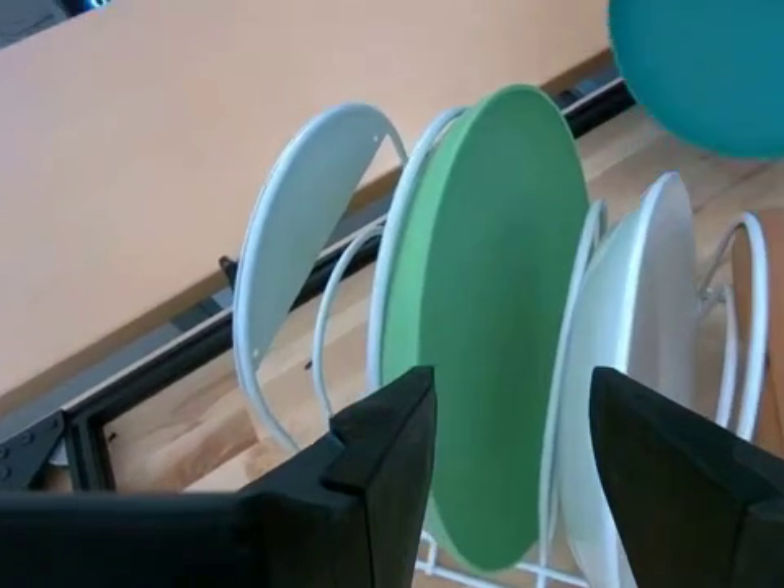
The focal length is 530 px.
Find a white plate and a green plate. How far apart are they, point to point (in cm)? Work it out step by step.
White plate: at (637, 302), depth ≈ 19.1 cm
Green plate: at (489, 236), depth ≈ 25.1 cm
Gap in the image plane ≈ 5.8 cm
Depth gap = 25.1 - 19.1 = 6.0 cm
Distance = sqrt(gap in the image plane^2 + depth gap^2) = sqrt(5.8^2 + 6.0^2) = 8.3 cm
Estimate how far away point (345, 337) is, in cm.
45.7
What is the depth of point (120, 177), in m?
0.643
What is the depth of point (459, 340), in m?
0.224
